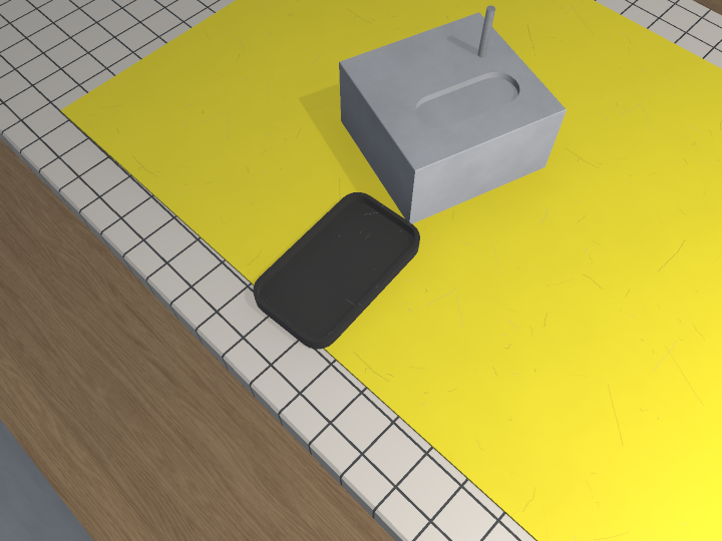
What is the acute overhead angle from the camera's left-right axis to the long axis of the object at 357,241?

Around 50°

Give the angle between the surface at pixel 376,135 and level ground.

Around 90°

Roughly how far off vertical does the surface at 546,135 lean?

Around 0°

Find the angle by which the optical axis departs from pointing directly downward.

Around 30°

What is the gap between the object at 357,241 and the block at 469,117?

Around 0.4 centimeters

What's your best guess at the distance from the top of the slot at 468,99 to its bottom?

Around 0.6 centimeters

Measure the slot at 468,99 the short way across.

Around 3.2 centimeters

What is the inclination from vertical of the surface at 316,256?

Around 90°

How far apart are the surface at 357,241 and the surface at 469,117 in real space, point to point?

Around 11.8 centimeters

